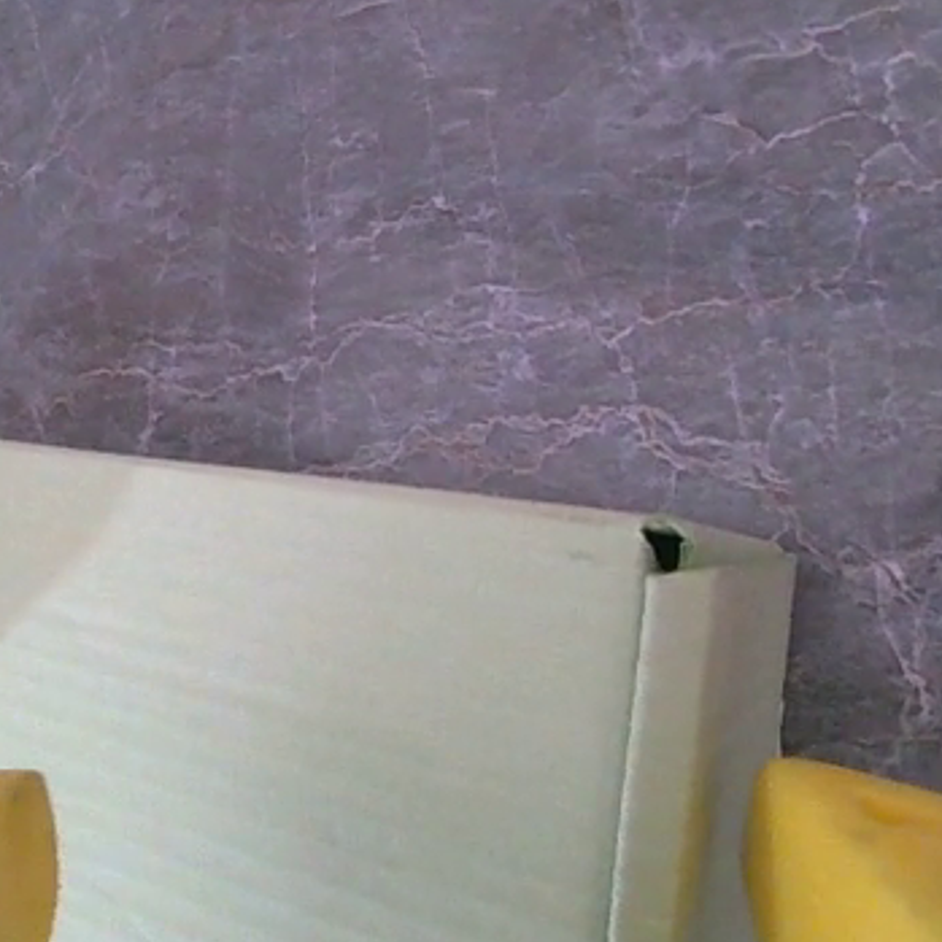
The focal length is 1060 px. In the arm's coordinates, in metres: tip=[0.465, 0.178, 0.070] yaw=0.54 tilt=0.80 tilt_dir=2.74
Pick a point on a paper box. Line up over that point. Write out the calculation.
Paper box: pixel (400, 759)
Going straight down, the gripper lands at: (437, 797)
Offset right in the picture ≈ -0.004 m
Offset up in the picture ≈ 0.003 m
Picture right, in the arm's axes = (cos(yaw), sin(yaw)) = (cos(0.54), sin(0.54)) = (0.858, 0.514)
Picture up, in the arm's axes = (-sin(yaw), cos(yaw)) = (-0.514, 0.858)
Move = offset right · picture right + offset up · picture up = -0.004 · (0.858, 0.514) + 0.003 · (-0.514, 0.858) = (-0.005, 0.001) m
Goal = tip + move = (0.465, 0.178) + (-0.005, 0.001) = (0.460, 0.179) m
Distance to move = √((-0.005)² + 0.001²) = 0.005 m
Lined up already (within 0.02 m)? 0.005 < 0.02, so yes
